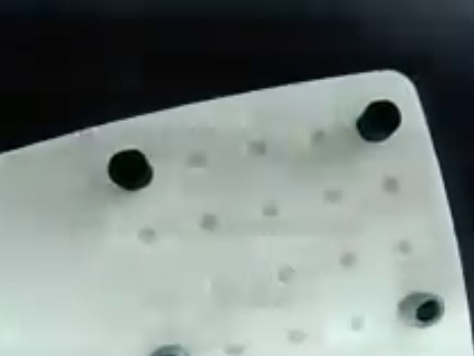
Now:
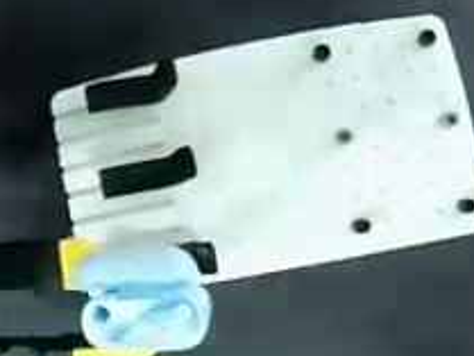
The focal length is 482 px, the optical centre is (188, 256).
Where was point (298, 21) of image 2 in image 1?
[100, 100]
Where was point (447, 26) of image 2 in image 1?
[420, 91]
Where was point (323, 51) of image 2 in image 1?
[133, 163]
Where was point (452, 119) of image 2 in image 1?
[429, 306]
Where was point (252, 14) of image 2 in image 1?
[19, 93]
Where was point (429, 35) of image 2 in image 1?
[384, 112]
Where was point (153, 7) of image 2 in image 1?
out of view
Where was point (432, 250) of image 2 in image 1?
out of view
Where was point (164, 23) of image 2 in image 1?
out of view
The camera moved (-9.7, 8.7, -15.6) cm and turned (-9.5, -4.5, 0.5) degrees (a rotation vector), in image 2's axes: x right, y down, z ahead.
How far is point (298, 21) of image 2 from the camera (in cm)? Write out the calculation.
Same point in image 1: (100, 100)
Lens distortion: too large to triangulate
Estimated depth ≈ 30.7 cm
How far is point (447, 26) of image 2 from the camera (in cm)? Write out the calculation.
Same point in image 1: (420, 91)
Lens distortion: too large to triangulate
Estimated depth ≈ 28.6 cm
